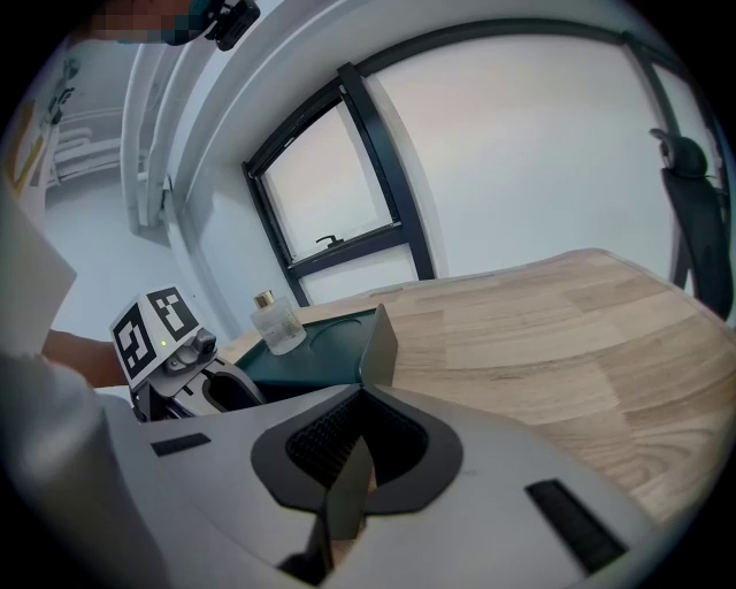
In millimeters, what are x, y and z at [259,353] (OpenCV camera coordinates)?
(-192, 102, 272)

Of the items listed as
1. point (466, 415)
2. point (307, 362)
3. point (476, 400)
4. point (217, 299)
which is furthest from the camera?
point (217, 299)

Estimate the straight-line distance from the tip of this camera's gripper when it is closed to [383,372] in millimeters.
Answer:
96

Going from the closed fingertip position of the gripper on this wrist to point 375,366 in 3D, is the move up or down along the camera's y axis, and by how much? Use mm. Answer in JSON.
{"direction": "down", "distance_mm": 22}

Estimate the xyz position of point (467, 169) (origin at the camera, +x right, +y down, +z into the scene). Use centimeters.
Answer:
(40.7, -51.6, 55.8)

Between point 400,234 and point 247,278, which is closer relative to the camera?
point 400,234

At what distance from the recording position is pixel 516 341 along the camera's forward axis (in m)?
0.186

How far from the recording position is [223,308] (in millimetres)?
1216

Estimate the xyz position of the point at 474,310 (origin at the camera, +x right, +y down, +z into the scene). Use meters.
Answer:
(0.194, 0.025, 0.287)

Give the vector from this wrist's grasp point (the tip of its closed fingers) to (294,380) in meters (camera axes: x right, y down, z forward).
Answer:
(-0.073, 0.039, 0.066)

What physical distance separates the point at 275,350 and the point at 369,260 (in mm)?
732

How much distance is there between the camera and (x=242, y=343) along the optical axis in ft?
1.954

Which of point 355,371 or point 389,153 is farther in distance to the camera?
point 389,153

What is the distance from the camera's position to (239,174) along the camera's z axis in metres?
0.844

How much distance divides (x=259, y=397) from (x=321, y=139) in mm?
1075

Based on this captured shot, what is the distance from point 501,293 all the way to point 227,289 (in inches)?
63.64

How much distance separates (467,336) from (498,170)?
28.63 inches

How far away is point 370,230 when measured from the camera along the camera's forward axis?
33.30 inches

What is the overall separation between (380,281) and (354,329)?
0.712m

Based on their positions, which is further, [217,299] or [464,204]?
[217,299]

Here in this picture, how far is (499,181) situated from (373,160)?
1.743ft

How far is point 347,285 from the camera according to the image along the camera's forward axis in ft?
3.381

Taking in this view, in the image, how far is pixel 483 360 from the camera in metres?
0.187

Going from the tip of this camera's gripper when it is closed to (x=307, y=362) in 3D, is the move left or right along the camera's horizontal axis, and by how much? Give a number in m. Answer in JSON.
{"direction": "left", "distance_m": 0.067}

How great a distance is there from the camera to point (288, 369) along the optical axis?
19.8 centimetres

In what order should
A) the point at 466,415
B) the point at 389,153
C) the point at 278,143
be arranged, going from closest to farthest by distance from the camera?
the point at 466,415 < the point at 389,153 < the point at 278,143

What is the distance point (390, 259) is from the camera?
2.810ft
